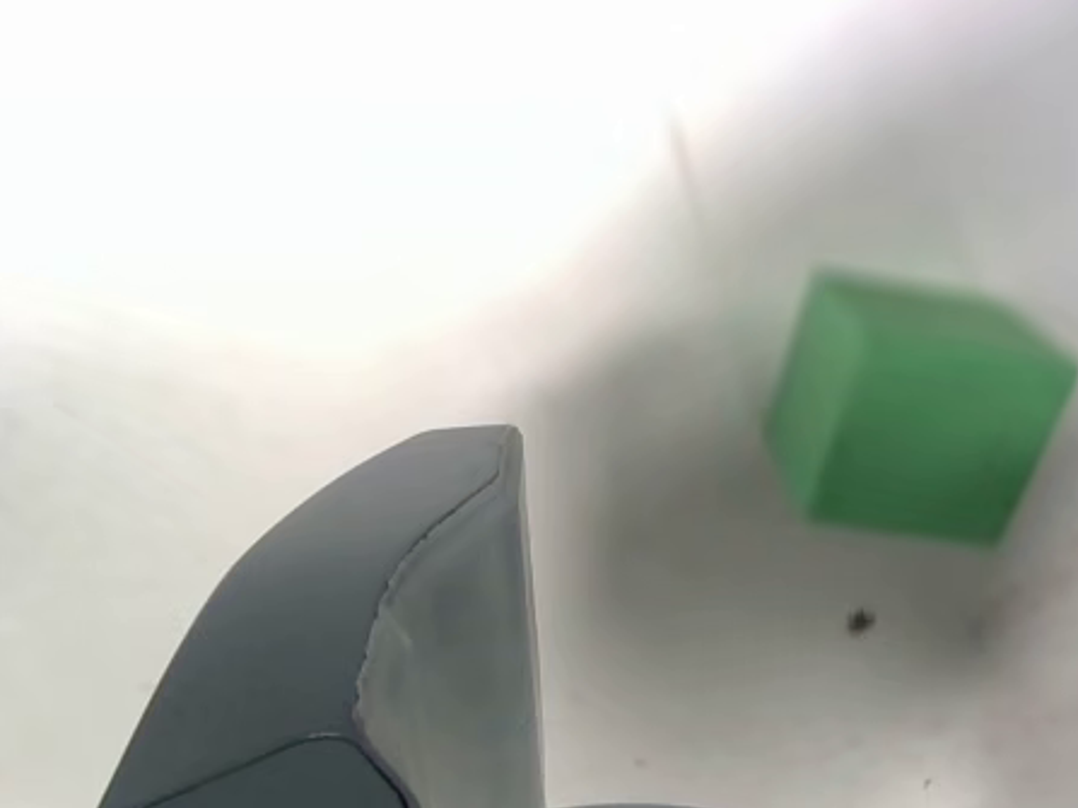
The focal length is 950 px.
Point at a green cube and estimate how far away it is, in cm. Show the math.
Position in the image: (920, 404)
Opposite edges: (778, 387), (1051, 436)
Size in pixels = √((1051 - 778)² + (436 - 387)²) = 277 px
Real size ≈ 5.4 cm
Distance = focal length · real size / size in pixels = 950 · 5.4 / 277 = 18.5 cm
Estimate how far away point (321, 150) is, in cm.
18.8
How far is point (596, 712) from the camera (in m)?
0.262
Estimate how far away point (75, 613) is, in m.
0.249
